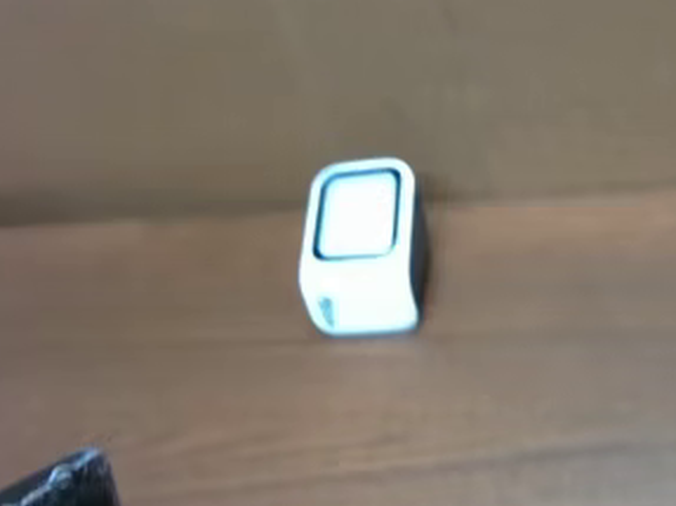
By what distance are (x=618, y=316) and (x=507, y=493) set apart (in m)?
0.162

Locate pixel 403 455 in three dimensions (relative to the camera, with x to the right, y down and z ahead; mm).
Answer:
(48, 141, 541)

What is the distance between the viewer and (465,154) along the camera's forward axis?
0.685 meters

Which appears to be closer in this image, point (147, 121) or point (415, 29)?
point (415, 29)

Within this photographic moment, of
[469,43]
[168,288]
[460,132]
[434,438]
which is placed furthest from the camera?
[168,288]

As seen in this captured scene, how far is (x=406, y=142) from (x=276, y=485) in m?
0.315

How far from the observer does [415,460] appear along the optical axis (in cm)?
53.4

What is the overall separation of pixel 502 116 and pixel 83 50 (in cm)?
38.7

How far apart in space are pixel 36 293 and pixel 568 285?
0.532m

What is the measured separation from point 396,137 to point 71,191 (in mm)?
389

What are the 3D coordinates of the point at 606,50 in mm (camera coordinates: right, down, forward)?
(211, -160, 569)

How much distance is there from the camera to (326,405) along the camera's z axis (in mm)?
597

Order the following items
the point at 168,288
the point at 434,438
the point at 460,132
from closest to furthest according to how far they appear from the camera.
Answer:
the point at 434,438 < the point at 460,132 < the point at 168,288

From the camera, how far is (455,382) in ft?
1.862

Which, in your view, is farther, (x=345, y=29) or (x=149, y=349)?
(x=149, y=349)

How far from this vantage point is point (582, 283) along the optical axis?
23.36 inches

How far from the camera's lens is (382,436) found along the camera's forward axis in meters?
0.557

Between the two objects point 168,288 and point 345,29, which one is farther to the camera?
point 168,288

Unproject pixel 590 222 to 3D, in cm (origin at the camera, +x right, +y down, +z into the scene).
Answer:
(21.9, -2.6, 63.8)

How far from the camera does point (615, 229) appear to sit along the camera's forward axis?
24.43 inches

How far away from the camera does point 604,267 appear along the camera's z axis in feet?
1.960

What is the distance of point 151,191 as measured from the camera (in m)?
0.849

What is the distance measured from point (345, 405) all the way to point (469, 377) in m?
0.097
